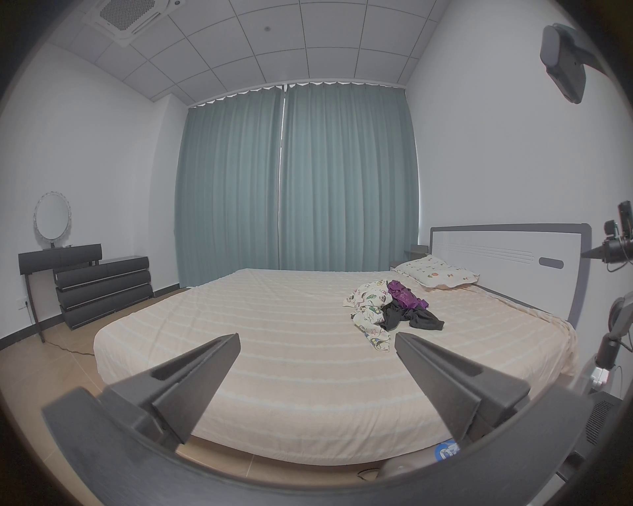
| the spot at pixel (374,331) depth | 563 mm |
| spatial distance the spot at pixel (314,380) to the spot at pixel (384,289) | 551 mm |
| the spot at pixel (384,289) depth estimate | 782 mm |
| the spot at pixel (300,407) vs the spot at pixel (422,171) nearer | the spot at pixel (300,407) |
